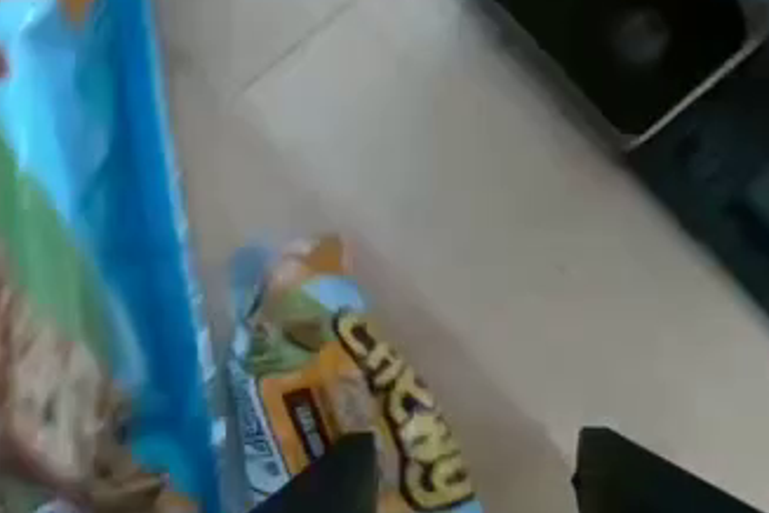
Question: In this frame rotated by 180 degrees, is the bright blue bar at [78, 243] to the left or right of the brown-gold granola bar at [396, 476]?
(a) left
(b) right
Answer: b

Question: Suppose someone mistakenly exchanged the positions of the brown-gold granola bar at [396, 476] and the bright blue bar at [78, 243]. Would the bright blue bar at [78, 243] end up on the right or left of the brown-gold granola bar at [396, 476] from this camera's view?
(a) left
(b) right
Answer: b

